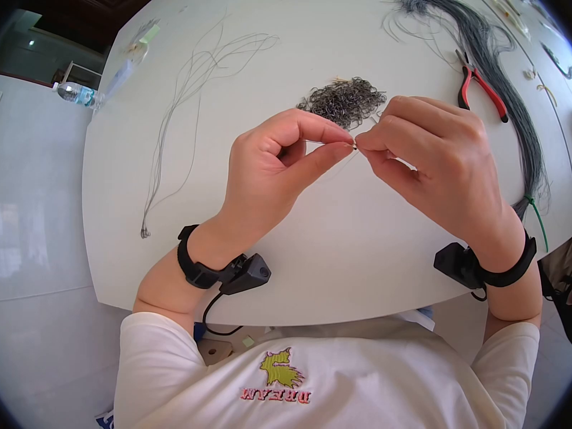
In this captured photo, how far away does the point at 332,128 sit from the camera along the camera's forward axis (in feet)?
0.499

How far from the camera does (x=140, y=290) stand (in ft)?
0.809

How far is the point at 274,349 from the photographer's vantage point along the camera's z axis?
8.55 inches

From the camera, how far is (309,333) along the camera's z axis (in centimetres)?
30.0

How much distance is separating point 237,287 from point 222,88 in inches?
11.30

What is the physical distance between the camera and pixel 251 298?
27.8 cm

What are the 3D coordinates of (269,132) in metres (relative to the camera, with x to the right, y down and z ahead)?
(-0.011, -0.058, 0.147)

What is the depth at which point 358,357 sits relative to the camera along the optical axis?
199 millimetres

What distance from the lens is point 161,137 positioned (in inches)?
12.94

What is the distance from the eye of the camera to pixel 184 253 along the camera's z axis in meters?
0.208

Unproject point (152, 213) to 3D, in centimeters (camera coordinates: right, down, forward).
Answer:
(-23.7, -0.2, 33.7)

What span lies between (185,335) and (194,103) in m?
0.346

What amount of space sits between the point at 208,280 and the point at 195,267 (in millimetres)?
21

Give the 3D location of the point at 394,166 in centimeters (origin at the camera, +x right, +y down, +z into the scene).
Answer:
(7.3, -3.2, 13.3)

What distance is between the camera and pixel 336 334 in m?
0.280
